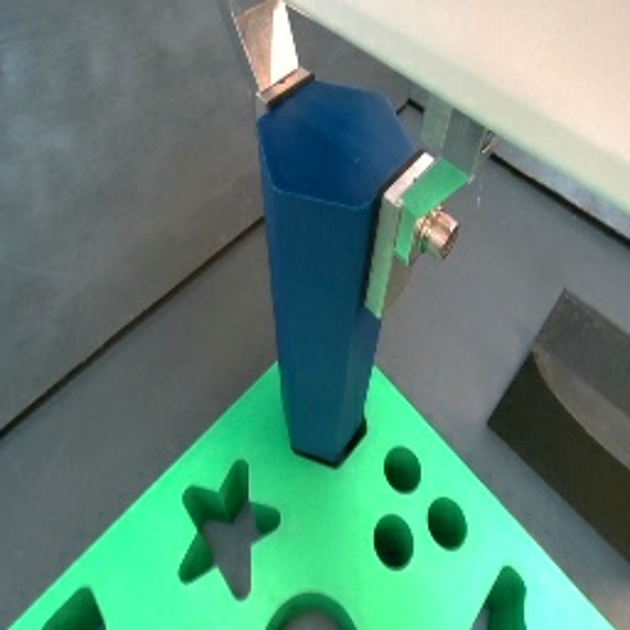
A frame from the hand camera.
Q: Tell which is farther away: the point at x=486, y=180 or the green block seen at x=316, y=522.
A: point at x=486, y=180
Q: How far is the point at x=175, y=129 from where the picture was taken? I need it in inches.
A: 13.4
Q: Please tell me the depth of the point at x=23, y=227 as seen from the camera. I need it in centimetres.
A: 28.2
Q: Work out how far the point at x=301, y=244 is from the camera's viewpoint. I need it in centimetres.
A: 11.9
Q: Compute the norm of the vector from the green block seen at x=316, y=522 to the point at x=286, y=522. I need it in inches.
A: 0.6
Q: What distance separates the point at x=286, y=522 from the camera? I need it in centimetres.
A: 21.1
